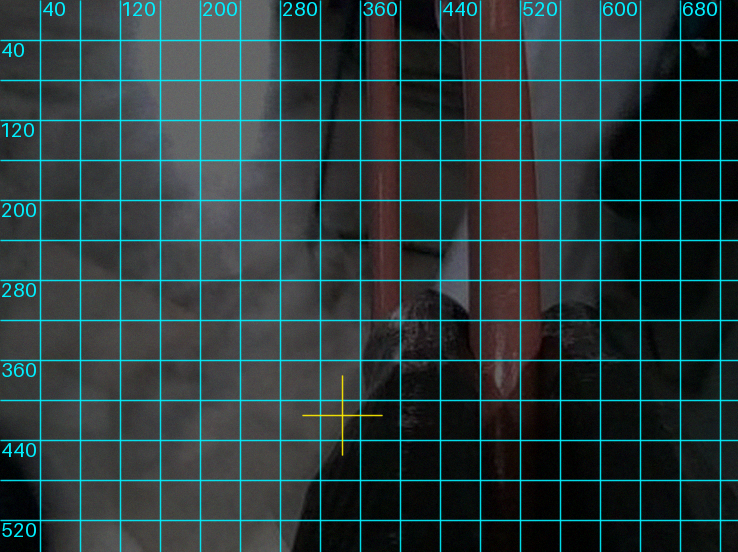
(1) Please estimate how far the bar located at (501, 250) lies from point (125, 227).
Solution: 49.7 inches
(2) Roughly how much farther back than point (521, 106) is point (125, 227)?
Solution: 46.4 inches
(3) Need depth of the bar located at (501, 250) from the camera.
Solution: 3.5 inches
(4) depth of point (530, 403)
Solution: 3.2 inches
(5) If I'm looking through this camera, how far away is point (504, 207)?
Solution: 3.6 inches
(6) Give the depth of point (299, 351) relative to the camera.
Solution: 43.5 inches
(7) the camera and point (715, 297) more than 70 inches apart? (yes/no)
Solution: no
